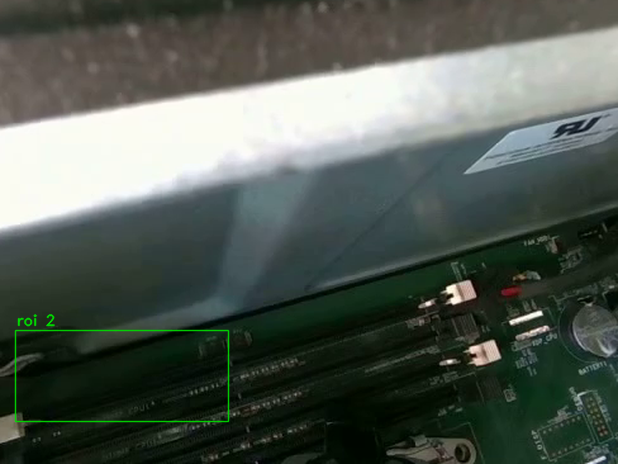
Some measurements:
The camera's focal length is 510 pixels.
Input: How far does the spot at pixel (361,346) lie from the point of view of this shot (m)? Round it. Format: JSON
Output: {"estimate_m": 0.17}
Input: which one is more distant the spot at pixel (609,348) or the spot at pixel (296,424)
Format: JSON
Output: {"estimate": "spot at pixel (609,348)"}
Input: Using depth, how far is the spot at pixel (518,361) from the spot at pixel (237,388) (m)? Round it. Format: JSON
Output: {"estimate_m": 0.10}
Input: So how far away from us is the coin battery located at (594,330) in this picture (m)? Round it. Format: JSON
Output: {"estimate_m": 0.19}
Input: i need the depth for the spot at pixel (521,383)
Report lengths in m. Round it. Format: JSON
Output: {"estimate_m": 0.19}
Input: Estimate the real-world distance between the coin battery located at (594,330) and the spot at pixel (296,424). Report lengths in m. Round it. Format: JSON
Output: {"estimate_m": 0.12}
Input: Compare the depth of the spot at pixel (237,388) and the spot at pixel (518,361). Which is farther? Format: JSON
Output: {"estimate": "spot at pixel (518,361)"}
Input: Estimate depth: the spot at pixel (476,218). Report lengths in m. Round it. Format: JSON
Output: {"estimate_m": 0.14}
